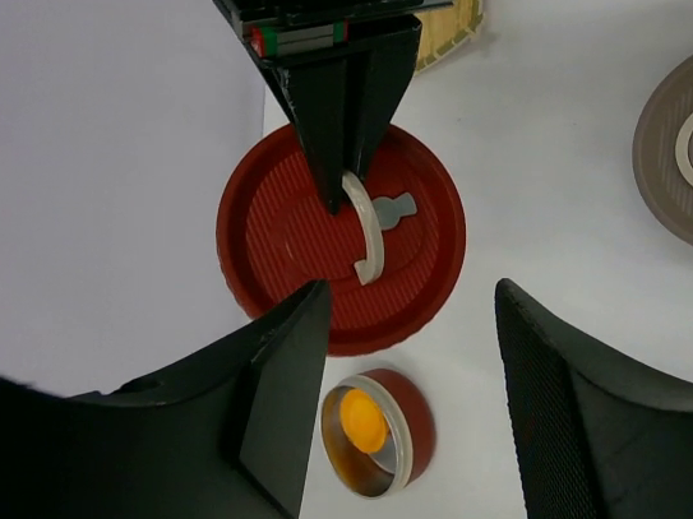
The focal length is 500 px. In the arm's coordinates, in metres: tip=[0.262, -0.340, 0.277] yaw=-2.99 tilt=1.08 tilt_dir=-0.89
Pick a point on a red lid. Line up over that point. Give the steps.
Red lid: pixel (281, 240)
Spot straight below the gripper: (671, 255)
Gap right in the image ≈ -0.099 m
Gap up in the image ≈ 0.013 m
Image right, in the arm's axes = (cos(yaw), sin(yaw)) = (cos(-2.99), sin(-2.99)) = (-0.989, -0.151)
Image up, in the arm's axes = (-sin(yaw), cos(yaw)) = (0.151, -0.989)
Move = gap right × image right + gap up × image up = -0.099 × (-0.989, -0.151) + 0.013 × (0.151, -0.989) = (0.100, 0.002) m
New position = tip + move = (0.262, -0.340) + (0.100, 0.002) = (0.362, -0.338) m
Distance to move = √(0.100² + 0.002²) = 0.100 m
Lined up before moving (within 0.02 m)? 0.100 ≥ 0.02, so no
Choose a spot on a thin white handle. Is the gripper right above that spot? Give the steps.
Thin white handle: pixel (369, 268)
Spot straight below the gripper: (671, 255)
Gap right in the image ≈ -0.060 m
Gap up in the image ≈ 0.001 m
Image right, in the arm's axes = (cos(yaw), sin(yaw)) = (cos(-2.99), sin(-2.99)) = (-0.989, -0.151)
Image up, in the arm's axes = (-sin(yaw), cos(yaw)) = (0.151, -0.989)
Move = gap right × image right + gap up × image up = -0.060 × (-0.989, -0.151) + 0.001 × (0.151, -0.989) = (0.059, 0.008) m
New position = tip + move = (0.262, -0.340) + (0.059, 0.008) = (0.321, -0.332) m
Distance to move = √(0.059² + 0.008²) = 0.060 m
Lined up (within 0.02 m)? 0.060 ≥ 0.02, so no
